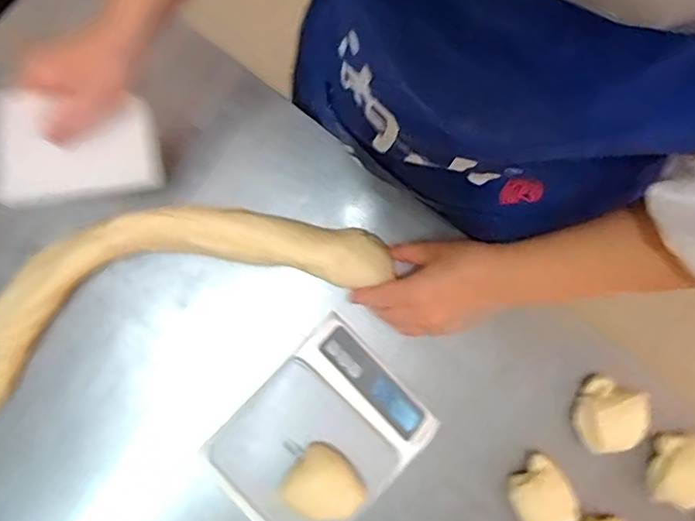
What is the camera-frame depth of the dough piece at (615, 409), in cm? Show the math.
Edge pixels: (570, 415), (651, 415)
Physical size parallel to the image plane ~ 7.8 cm
Apparent size = 651 - 570 = 81 px
Focal length ~ 540 px
Distance = focal length * physical size / apparent size = 540 * 7.8 / 81 = 52.0 cm
